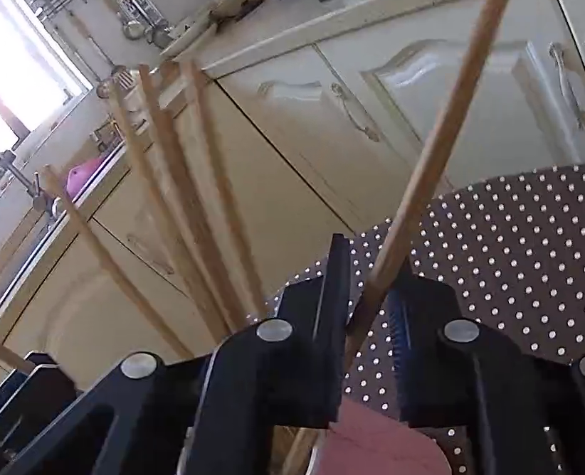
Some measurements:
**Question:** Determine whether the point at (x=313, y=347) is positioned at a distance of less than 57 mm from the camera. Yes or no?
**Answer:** No.

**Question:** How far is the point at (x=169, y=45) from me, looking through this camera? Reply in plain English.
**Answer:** Roughly 1407 mm.

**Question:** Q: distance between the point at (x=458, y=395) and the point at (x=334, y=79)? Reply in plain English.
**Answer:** About 714 mm, straight-line.

